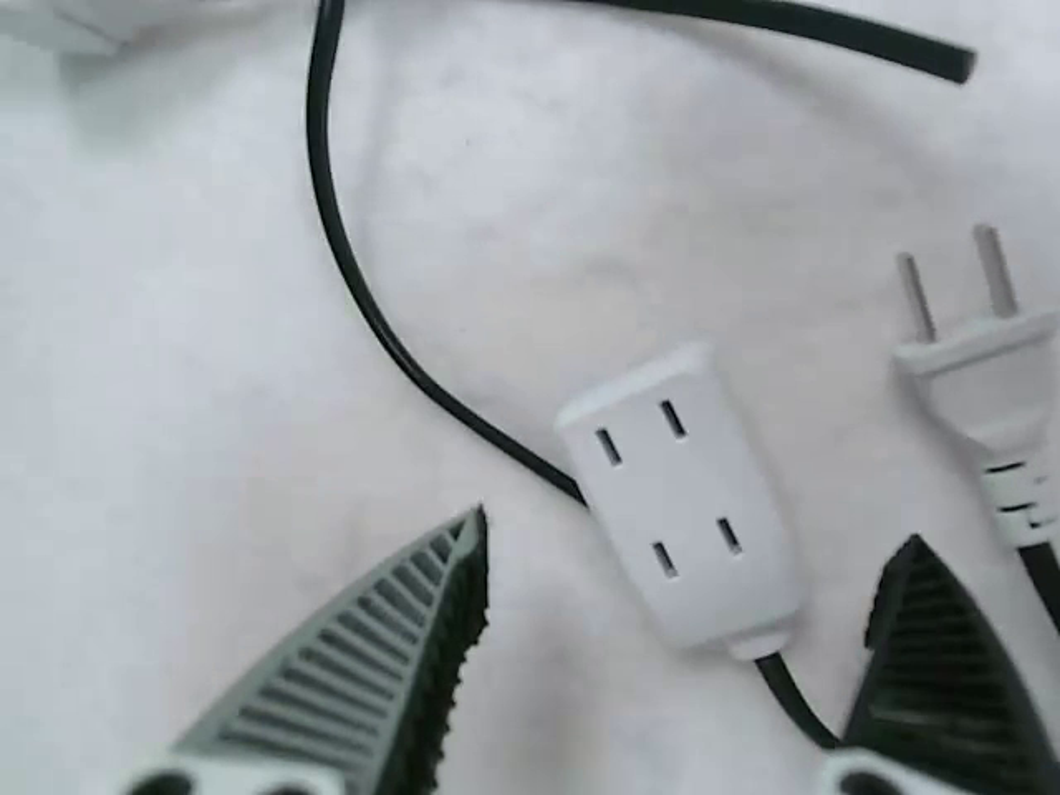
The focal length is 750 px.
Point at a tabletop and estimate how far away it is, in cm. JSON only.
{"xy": [197, 333], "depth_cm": 16.7}
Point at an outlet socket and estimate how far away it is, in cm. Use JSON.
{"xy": [678, 489], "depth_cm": 12.9}
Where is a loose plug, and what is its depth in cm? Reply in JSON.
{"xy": [979, 375], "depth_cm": 12.2}
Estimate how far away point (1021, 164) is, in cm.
12.5
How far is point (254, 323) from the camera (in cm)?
16.4
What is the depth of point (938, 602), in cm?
9.9
